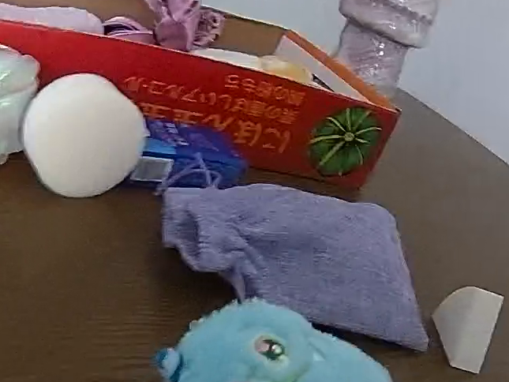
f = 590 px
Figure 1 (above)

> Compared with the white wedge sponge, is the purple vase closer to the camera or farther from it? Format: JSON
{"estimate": "farther"}
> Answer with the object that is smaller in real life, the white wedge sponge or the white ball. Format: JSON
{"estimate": "white wedge sponge"}
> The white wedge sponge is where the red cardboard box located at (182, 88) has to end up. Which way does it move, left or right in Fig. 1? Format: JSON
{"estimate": "right"}
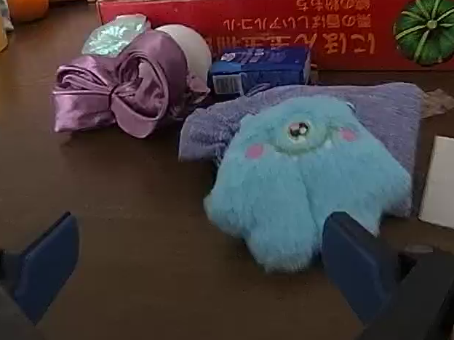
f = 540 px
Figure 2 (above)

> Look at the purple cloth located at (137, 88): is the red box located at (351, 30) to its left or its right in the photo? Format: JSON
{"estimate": "right"}
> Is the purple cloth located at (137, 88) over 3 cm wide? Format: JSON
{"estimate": true}
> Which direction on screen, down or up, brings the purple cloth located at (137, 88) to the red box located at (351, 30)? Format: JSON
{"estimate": "up"}
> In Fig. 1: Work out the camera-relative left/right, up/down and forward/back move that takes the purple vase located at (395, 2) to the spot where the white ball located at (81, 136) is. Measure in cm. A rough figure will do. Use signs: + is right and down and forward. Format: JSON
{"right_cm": -31, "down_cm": 29, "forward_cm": -42}
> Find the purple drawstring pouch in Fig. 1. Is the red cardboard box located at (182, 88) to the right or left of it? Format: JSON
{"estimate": "left"}
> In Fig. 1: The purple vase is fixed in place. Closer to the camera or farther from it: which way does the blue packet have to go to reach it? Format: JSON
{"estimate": "farther"}
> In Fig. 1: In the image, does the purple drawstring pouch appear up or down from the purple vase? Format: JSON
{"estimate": "down"}
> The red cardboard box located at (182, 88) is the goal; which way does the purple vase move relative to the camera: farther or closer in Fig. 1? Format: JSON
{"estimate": "closer"}
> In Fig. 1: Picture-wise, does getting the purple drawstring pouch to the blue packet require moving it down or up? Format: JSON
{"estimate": "up"}
